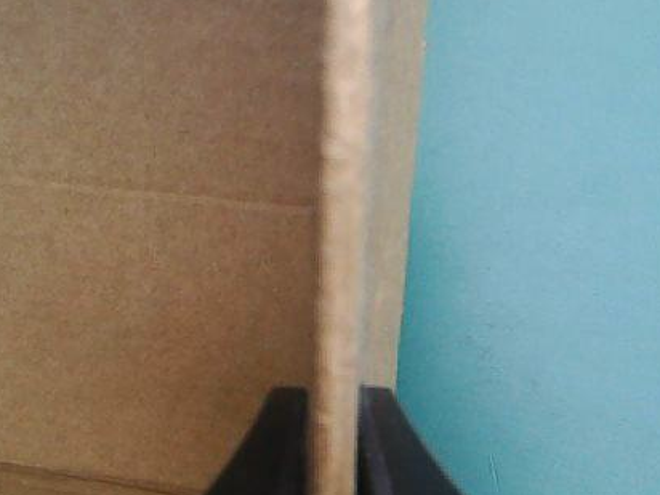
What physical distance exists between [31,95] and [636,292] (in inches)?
9.50

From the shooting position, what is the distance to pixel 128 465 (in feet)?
0.64

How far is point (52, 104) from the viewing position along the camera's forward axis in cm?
17.7

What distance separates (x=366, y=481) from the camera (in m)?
0.09

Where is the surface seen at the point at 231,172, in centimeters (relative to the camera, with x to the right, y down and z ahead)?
(-2.2, -1.7, 17.9)

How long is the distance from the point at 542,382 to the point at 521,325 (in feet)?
0.08

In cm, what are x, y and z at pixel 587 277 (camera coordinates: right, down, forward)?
(10.4, 1.2, 32.1)

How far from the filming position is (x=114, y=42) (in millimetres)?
174

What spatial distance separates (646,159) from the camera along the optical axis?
32.6cm

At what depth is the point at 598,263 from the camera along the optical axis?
322 mm

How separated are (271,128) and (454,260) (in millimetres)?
169

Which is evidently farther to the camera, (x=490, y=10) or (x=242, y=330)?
(x=490, y=10)

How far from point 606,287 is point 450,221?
0.07 meters

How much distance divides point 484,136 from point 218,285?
0.19 meters

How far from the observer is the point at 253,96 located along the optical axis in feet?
0.58

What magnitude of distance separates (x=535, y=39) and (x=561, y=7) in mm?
18

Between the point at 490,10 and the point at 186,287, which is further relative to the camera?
the point at 490,10

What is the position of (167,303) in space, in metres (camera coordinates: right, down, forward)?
(-0.038, 0.013, 0.186)

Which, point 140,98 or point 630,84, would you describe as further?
point 630,84

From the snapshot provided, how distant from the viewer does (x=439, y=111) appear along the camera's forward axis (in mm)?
341

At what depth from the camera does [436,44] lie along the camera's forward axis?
346mm
